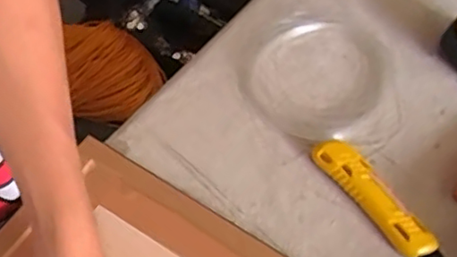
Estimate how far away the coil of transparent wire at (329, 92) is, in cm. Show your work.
Edge pixels: (242, 87), (391, 87)
Physical span ≈ 14.8 cm
Span in pixels = 391 - 242 = 149 px
Focal length ≈ 610 px
Distance from the camera = focal length · physical span / span in pixels = 610 · 14.8 / 149 = 60.6 cm
